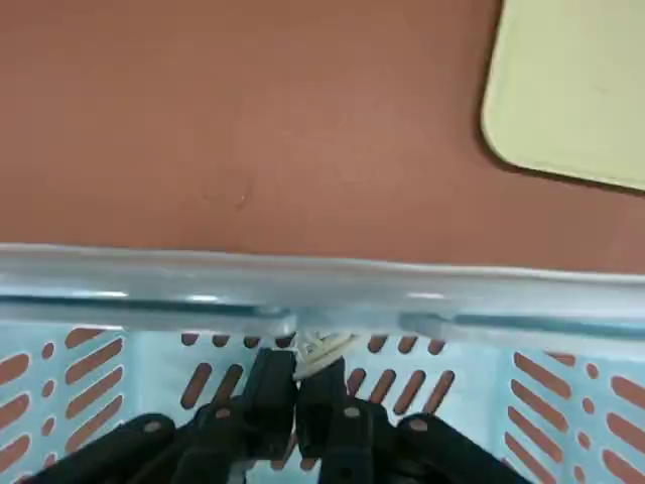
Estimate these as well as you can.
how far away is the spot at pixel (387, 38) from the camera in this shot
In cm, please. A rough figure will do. About 25 cm.
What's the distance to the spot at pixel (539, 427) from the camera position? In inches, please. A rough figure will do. About 9 in.
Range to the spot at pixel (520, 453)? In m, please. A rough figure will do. About 0.26 m.
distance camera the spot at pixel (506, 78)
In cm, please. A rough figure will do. About 26 cm.
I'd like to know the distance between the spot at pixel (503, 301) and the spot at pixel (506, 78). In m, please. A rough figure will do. About 0.22 m.
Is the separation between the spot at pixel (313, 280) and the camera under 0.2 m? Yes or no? Yes.
